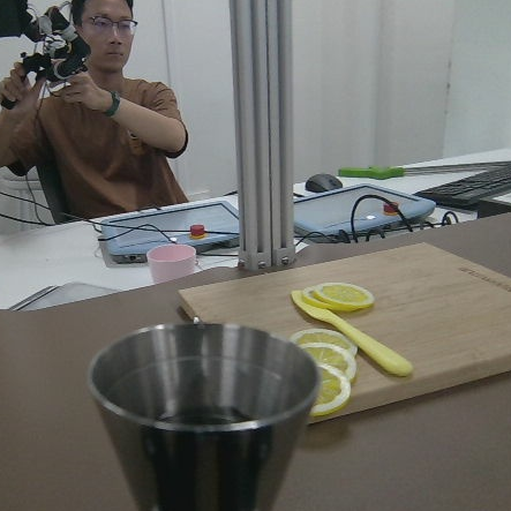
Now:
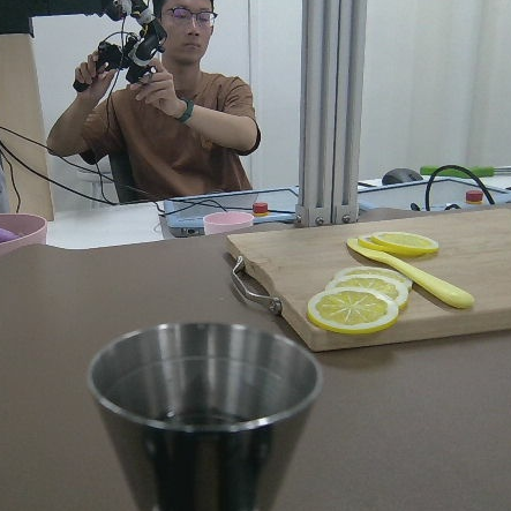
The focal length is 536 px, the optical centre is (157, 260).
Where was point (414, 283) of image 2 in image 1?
[359, 348]
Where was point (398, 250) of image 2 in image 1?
[339, 307]
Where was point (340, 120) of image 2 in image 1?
[276, 171]
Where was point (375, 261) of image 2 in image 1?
[320, 321]
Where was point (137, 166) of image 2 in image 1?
[67, 179]
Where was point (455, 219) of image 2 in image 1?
[382, 259]
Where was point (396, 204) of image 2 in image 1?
[323, 222]
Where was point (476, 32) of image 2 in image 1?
[378, 27]
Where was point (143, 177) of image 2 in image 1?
[74, 186]
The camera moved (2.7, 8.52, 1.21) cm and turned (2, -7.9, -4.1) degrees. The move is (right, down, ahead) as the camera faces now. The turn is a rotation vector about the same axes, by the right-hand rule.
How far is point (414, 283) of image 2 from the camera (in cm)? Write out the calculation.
In image 1: (359, 348)
Lens distortion: small
With the camera's turn undone = (359, 348) rotated by (-2, 7.9, 4.1) degrees = (442, 392)
Parallax in y = 392 - 283 = 109 px
Pixels from centre = 392 - 260 = 132 px
Depth = (focal length * move down - pixels from centre * move ahead) / parallax = (536 * 8.52 - 132 * 1.21) / 109 = (4566.72 - 159.72) / 109 = 4407 / 109 = 40.4 cm
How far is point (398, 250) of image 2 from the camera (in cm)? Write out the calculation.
In image 1: (339, 307)
Lens distortion: small
With the camera's turn undone = (339, 307) rotated by (-2, 7.9, 4.1) degrees = (422, 346)
Parallax in y = 346 - 250 = 96 px
Pixels from centre = 346 - 260 = 86 px
Depth = (focal length * move down - pixels from centre * move ahead) / parallax = (536 * 8.52 - 86 * 1.21) / 96 = (4566.72 - 104.06) / 96 = 4462.66 / 96 = 46.5 cm
